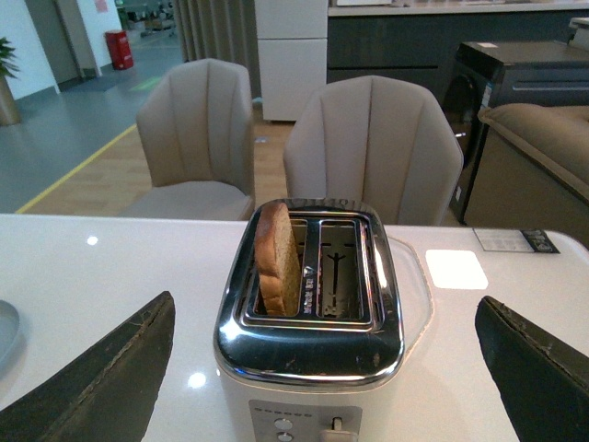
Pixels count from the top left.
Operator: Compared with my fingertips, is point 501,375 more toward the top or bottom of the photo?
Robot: Point 501,375 is closer to the bottom edge than the fingertips.
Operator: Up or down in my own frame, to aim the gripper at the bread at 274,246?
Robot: It's down in the gripper's frame.
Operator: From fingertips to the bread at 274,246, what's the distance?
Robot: About 23.2 cm from the bread at 274,246.
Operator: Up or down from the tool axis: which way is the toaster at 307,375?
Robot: Move down.
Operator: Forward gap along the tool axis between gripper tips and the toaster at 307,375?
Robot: Looks like 9.6 cm.
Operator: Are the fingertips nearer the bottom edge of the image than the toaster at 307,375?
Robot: No.
